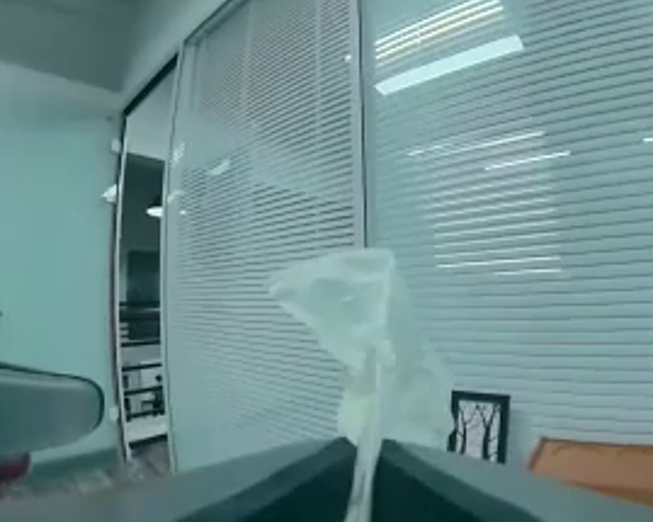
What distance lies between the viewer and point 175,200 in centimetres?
156.6

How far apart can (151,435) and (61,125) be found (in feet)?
7.200

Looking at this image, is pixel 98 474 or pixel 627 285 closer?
pixel 627 285

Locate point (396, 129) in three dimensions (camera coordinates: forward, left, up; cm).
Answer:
(80.5, -15.8, 30.3)

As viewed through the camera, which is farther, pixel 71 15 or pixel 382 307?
pixel 71 15

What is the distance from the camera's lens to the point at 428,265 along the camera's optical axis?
2.408 ft

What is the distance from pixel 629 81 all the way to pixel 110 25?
10.770 feet

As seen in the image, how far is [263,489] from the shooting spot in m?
0.075

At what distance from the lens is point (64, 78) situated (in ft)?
6.780

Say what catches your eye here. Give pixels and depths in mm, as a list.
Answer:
- white tissue (360, 321): 115 mm

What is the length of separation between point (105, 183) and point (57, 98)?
0.656m

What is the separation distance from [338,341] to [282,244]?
95.1 cm

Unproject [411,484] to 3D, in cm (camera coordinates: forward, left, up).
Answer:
(8.4, -2.1, -5.8)

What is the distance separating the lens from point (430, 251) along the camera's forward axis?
733 mm

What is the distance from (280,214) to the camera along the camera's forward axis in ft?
3.520

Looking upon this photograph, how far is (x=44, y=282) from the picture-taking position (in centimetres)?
193.0

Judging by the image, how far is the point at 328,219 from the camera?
0.937 meters

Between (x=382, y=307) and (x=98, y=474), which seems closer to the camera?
(x=382, y=307)
